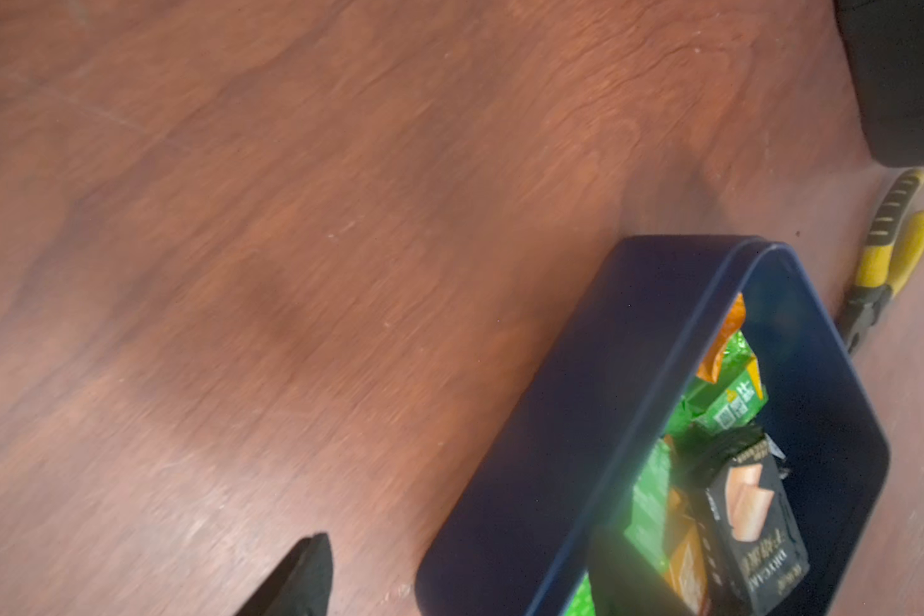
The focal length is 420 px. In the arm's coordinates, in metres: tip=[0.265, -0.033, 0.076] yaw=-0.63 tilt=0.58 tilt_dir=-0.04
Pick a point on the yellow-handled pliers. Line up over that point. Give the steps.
Yellow-handled pliers: at (892, 255)
Spot straight below the gripper: (380, 429)
Error right in the picture ~ 0.382 m
Error up in the picture ~ 0.046 m
Picture right, in the arm's axes = (cos(yaw), sin(yaw)) = (cos(-0.63), sin(-0.63)) = (0.808, -0.589)
Picture up, in the arm's axes = (-sin(yaw), cos(yaw)) = (0.589, 0.808)
Move = error right * picture right + error up * picture up = 0.382 * (0.808, -0.589) + 0.046 * (0.589, 0.808) = (0.336, -0.188) m
New position = tip + move = (0.265, -0.033) + (0.336, -0.188) = (0.601, -0.221) m
Distance to move = sqrt(0.336**2 + (-0.188)**2) = 0.385 m
Lined up to begin with (within 0.02 m)? 0.385 >= 0.02, so no
